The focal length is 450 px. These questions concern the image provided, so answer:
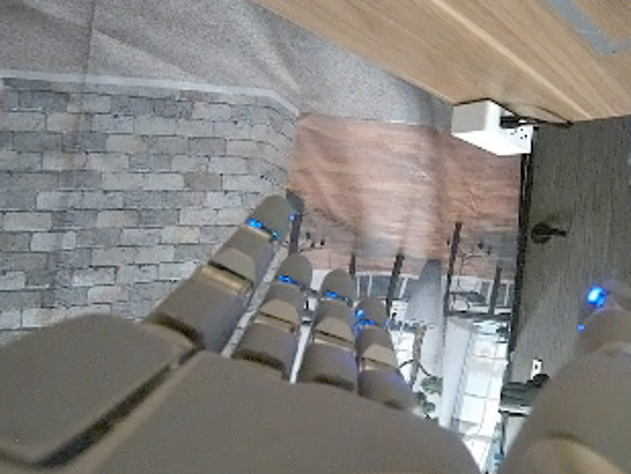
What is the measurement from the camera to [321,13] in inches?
20.49

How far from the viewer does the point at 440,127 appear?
74.8 centimetres

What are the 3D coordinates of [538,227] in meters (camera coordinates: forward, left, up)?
(1.819, -0.967, 0.042)

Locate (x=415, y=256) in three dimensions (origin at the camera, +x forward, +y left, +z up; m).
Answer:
(0.744, -0.171, -0.030)

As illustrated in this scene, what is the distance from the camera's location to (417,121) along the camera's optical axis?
0.716 m

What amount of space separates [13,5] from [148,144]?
0.133 metres

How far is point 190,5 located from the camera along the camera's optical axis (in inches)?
20.77

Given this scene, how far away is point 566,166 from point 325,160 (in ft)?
5.030

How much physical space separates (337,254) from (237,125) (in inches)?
8.24

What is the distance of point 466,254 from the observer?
841mm

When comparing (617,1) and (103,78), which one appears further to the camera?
(103,78)

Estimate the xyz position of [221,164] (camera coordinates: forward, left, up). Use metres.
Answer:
(0.565, 0.100, 0.075)

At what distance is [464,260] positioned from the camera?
2.753 feet

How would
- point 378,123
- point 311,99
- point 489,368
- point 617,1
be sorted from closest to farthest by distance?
point 617,1
point 311,99
point 378,123
point 489,368

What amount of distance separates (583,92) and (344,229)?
37.9 cm

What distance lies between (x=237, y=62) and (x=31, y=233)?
0.260 metres

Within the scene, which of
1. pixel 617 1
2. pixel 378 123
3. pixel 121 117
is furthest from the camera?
pixel 378 123

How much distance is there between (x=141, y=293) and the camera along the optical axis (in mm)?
521

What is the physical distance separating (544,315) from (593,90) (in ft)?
4.765

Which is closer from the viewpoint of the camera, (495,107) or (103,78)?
(103,78)

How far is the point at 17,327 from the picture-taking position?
0.461 meters

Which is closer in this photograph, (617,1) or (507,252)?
(617,1)

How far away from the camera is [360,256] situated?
0.694 meters
